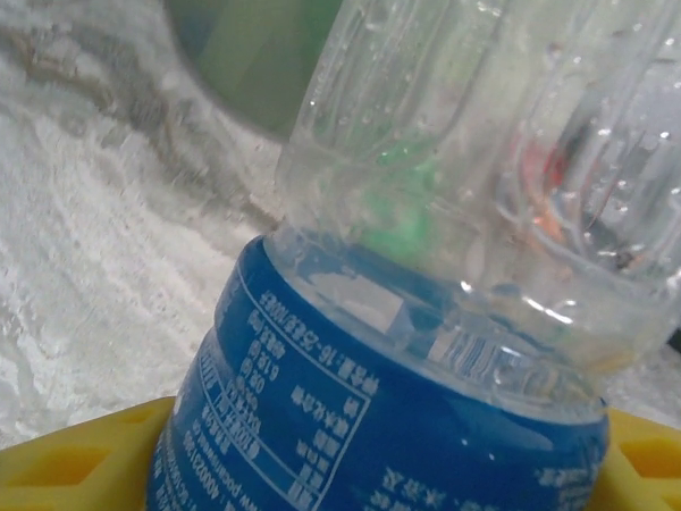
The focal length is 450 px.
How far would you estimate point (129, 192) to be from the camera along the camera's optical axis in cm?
31.8

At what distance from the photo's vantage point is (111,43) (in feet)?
1.06

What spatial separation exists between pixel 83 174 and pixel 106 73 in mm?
77

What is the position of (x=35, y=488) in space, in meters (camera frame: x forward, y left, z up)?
(0.060, 0.041, -0.031)

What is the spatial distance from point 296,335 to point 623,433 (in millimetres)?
62

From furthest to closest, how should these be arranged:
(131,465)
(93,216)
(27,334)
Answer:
(93,216) → (27,334) → (131,465)

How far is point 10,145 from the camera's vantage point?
28.8cm

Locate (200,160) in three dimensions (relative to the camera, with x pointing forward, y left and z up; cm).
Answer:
(34.4, 10.8, 7.3)

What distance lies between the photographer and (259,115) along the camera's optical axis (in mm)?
337

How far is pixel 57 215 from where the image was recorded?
0.970 ft

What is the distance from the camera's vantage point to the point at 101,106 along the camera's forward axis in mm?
315

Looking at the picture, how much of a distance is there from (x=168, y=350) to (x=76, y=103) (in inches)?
7.19

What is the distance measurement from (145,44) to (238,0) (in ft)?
0.44

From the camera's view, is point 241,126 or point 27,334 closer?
point 27,334

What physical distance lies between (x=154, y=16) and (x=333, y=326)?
0.38 metres

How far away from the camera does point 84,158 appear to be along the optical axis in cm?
30.7

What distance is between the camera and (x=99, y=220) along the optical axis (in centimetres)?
30.7

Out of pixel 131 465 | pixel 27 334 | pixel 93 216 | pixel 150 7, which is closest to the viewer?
pixel 131 465

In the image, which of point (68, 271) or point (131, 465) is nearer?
point (131, 465)

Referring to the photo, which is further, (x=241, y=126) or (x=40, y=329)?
(x=241, y=126)

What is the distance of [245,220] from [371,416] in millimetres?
329

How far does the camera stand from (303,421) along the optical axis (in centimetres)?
3.9

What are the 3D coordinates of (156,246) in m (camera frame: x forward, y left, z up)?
(0.322, 0.132, 0.006)
